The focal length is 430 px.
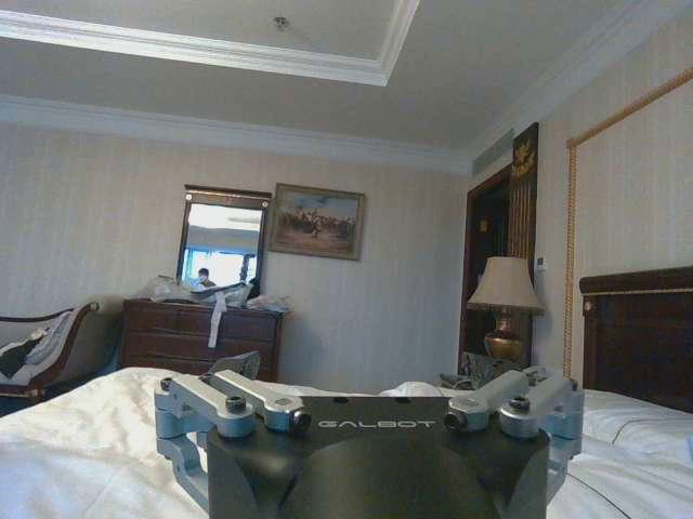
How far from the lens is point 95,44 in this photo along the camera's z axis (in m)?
2.76

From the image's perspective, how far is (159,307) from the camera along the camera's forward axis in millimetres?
3125

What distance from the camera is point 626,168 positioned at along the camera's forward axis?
6.439ft

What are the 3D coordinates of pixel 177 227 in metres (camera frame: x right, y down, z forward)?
(-1.427, -0.305, 3.675)

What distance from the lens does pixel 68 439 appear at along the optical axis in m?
0.88

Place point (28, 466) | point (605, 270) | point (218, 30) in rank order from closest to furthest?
point (28, 466)
point (605, 270)
point (218, 30)

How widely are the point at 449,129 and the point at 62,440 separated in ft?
11.24

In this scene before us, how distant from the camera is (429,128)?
3.57 meters

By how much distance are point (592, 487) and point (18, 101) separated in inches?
185.27

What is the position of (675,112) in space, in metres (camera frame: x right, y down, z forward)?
(1.370, -0.616, 1.724)

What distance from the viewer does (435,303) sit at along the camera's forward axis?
150.97 inches

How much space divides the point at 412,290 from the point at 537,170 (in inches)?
59.73

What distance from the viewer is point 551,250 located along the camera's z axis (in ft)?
8.20

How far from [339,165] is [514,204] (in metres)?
1.61

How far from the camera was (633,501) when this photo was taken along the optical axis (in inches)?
26.01

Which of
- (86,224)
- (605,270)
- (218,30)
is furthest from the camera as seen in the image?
(86,224)

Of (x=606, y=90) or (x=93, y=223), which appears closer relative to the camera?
(x=606, y=90)

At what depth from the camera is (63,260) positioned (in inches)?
139.98

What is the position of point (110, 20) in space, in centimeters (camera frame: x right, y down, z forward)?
(-146.6, -154.9, 267.1)

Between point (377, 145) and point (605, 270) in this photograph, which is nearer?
point (605, 270)

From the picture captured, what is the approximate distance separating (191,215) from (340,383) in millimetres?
1944

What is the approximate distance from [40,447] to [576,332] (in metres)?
2.28

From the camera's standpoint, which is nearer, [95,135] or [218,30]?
[218,30]
